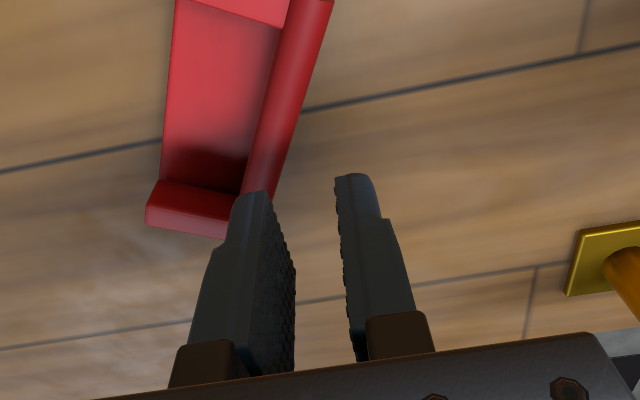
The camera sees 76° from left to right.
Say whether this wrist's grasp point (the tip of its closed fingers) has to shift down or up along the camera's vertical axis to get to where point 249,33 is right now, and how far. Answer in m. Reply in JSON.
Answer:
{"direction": "up", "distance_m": 0.070}

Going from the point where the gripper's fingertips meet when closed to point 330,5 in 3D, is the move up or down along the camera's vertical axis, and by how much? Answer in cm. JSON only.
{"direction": "up", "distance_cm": 6.8}

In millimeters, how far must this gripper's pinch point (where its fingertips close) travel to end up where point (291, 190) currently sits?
77

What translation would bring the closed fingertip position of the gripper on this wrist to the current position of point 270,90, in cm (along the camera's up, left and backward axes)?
(4.7, 1.5, -0.8)

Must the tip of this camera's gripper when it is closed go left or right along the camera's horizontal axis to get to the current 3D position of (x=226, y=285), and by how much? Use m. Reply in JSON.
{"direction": "left", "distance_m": 0.019}

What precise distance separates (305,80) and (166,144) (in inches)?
2.93

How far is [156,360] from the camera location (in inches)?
11.70

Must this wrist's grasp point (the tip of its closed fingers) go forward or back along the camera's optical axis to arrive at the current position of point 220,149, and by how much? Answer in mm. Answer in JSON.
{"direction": "forward", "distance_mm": 47}

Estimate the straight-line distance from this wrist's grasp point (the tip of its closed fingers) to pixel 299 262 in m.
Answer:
0.11

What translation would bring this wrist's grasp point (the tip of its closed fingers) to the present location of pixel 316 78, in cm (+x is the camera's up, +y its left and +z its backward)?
(6.0, -0.1, -3.9)

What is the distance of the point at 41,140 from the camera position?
184 mm

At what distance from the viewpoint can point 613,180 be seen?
0.683 ft

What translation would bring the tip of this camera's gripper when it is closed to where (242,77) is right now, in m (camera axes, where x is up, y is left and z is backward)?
(0.057, 0.028, -0.027)

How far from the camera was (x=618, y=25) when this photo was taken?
161mm

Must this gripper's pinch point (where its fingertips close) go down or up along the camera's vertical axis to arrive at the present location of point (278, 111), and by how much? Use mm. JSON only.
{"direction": "up", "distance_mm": 40}

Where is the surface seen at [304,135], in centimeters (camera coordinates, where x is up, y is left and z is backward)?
(3.0, 0.7, -18.6)

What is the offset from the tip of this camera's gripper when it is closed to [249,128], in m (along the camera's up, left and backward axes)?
(0.039, 0.028, -0.041)

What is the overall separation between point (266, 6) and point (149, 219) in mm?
102

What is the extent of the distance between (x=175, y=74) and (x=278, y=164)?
0.173 ft

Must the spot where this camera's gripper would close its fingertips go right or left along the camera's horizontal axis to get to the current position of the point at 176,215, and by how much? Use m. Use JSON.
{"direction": "left", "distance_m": 0.059}
